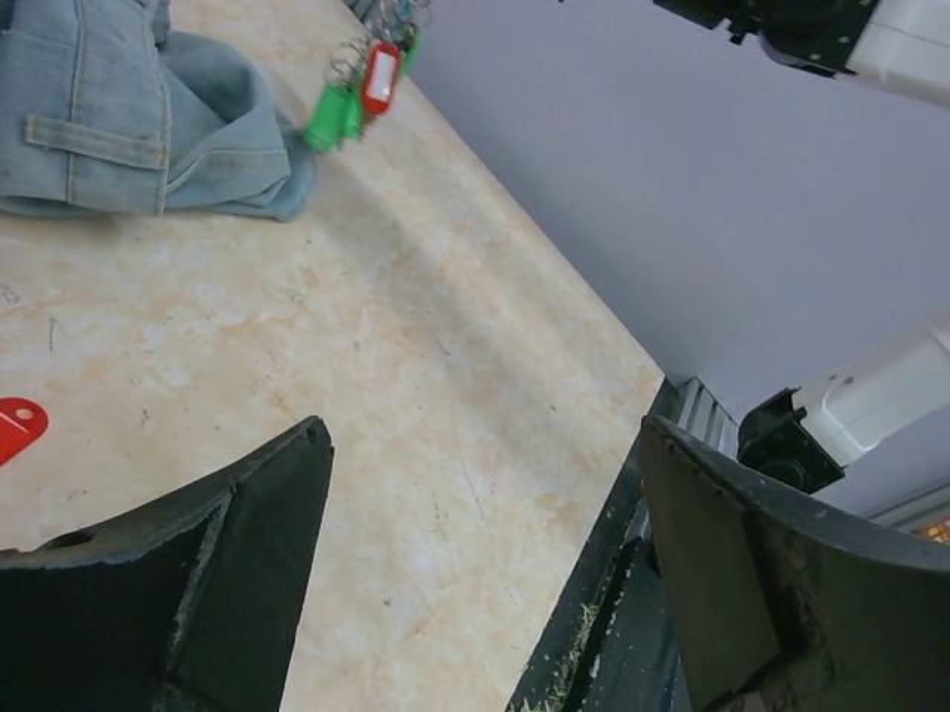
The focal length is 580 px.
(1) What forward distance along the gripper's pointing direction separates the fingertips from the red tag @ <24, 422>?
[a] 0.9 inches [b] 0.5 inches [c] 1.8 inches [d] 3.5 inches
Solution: c
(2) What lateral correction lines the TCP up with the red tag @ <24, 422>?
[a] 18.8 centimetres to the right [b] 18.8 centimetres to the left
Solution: b
